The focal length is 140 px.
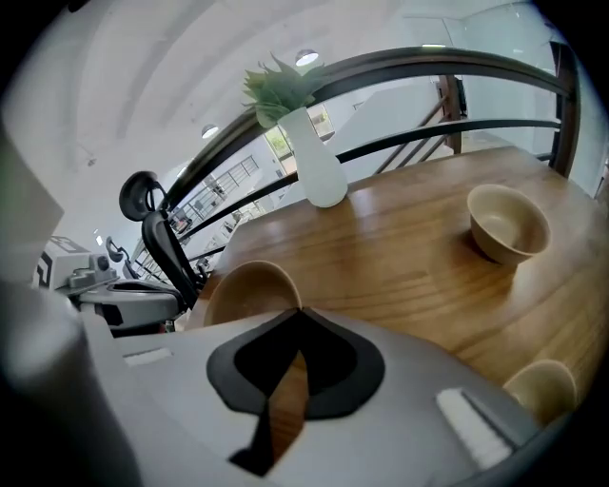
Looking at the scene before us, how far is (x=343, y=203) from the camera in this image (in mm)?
307

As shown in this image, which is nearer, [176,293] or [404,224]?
[176,293]

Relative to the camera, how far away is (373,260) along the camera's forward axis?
0.610 feet

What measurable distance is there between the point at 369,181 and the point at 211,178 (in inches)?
250.58

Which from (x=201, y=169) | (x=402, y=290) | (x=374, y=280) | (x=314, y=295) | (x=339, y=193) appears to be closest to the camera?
(x=402, y=290)

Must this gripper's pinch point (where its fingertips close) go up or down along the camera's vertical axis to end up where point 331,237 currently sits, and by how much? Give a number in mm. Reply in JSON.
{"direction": "up", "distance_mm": 56}

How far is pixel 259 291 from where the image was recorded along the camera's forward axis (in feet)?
0.472

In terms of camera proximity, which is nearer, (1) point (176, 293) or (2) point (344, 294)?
(1) point (176, 293)

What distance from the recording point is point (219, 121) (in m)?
3.820

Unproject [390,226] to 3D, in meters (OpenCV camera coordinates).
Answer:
(0.140, -0.019, 0.207)

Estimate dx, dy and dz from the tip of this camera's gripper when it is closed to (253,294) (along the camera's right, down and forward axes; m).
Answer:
(-0.045, 0.007, 0.039)

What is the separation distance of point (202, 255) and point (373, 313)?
43.45 inches

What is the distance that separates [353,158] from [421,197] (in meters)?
0.245

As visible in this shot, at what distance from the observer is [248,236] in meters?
0.415

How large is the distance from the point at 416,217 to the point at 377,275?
0.394ft

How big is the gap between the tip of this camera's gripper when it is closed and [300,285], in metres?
0.109

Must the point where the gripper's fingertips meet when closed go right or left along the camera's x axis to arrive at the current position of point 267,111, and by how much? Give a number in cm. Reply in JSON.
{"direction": "left", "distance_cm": 5.3}

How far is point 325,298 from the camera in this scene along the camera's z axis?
0.596ft

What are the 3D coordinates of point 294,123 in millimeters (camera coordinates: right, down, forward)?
(-14, -209, 219)

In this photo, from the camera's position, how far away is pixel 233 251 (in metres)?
0.397

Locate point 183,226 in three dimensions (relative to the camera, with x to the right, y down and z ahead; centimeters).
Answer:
(-387.8, -39.7, 391.6)

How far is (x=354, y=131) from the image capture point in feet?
4.671

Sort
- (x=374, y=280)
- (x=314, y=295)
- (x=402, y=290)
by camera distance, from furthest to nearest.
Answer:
(x=314, y=295) > (x=374, y=280) > (x=402, y=290)

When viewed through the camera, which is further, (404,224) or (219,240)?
(219,240)

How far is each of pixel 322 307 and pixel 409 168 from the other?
1.206 feet

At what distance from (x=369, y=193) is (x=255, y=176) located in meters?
6.556

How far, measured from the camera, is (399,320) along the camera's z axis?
0.403ft
